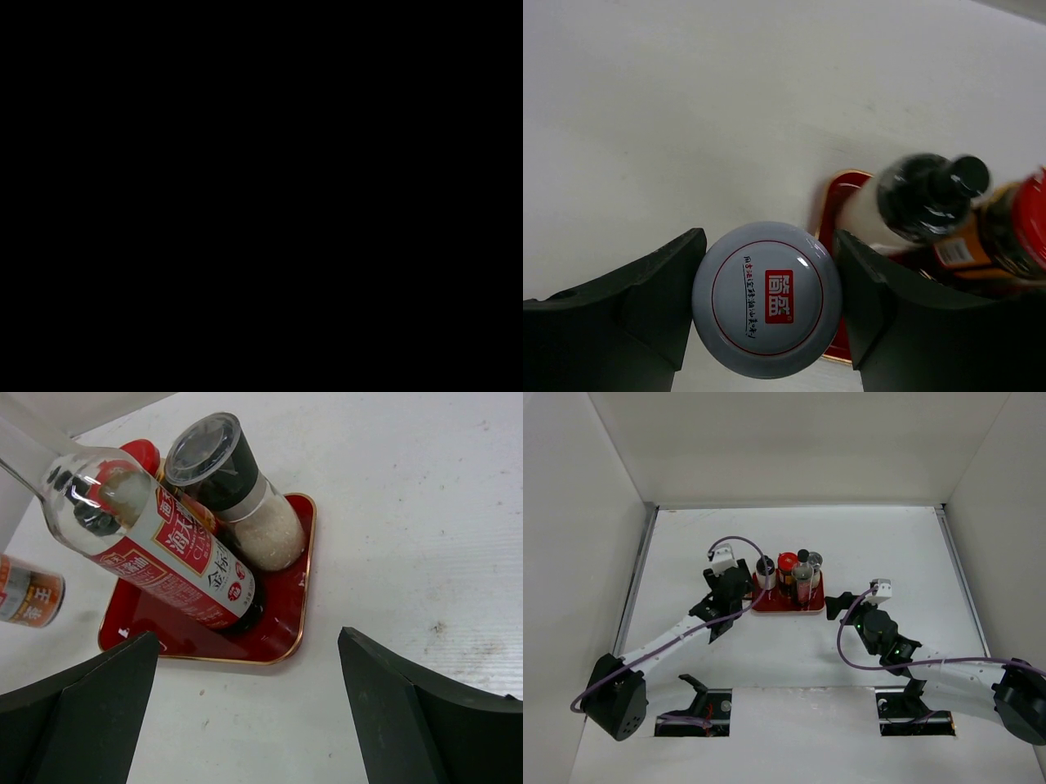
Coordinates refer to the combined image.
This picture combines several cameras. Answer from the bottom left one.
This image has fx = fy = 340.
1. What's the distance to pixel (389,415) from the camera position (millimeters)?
346
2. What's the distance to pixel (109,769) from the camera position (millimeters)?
99
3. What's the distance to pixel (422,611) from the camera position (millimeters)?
249
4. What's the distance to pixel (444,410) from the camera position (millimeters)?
318
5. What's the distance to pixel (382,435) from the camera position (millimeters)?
339
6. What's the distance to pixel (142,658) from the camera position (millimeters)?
128
